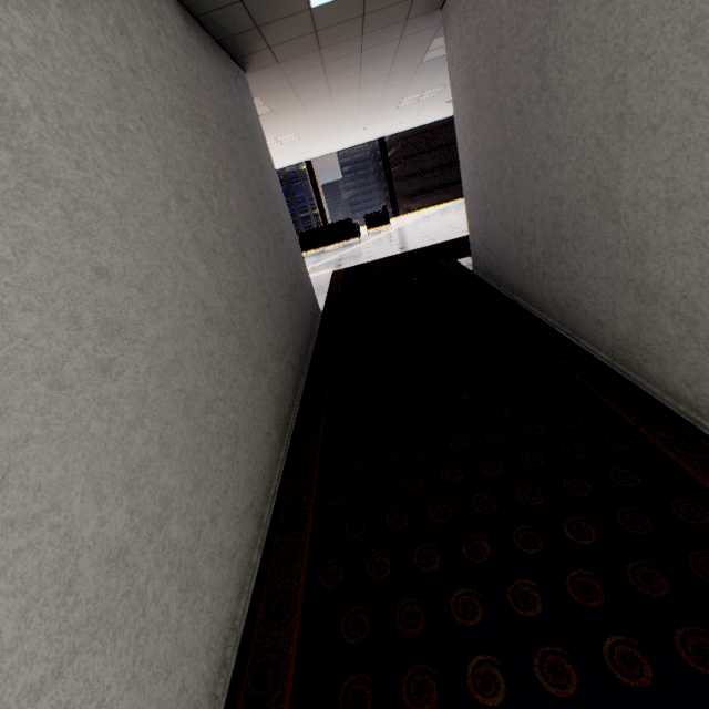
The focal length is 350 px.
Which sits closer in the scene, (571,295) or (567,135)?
(567,135)

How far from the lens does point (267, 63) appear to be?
400 centimetres

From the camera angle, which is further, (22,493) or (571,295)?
(571,295)

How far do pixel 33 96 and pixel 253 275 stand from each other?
1.63m

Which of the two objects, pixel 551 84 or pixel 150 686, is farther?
pixel 551 84

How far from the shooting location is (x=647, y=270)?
6.19 ft

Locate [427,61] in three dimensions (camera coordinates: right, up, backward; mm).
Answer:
(1162, 4691, -5676)

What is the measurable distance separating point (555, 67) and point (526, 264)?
150 cm

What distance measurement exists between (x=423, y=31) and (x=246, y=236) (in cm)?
388

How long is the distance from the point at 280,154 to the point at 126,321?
11.3m

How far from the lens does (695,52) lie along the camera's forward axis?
4.53 ft

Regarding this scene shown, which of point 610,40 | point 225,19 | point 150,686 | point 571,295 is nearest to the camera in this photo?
point 150,686

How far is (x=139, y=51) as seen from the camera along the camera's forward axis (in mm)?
1809

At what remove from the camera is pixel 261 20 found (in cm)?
309

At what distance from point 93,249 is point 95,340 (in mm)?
326

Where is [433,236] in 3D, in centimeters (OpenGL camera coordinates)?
(194, 288, -866)

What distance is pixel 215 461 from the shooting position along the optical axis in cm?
161

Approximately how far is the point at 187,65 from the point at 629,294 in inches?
126

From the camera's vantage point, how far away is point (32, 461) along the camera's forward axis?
85 cm

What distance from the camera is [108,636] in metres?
0.93

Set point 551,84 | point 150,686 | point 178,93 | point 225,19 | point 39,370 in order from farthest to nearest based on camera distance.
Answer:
point 225,19 → point 551,84 → point 178,93 → point 150,686 → point 39,370

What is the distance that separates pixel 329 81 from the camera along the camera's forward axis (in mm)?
5250

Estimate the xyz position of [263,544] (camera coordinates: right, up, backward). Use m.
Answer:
(-0.47, -0.98, -1.83)
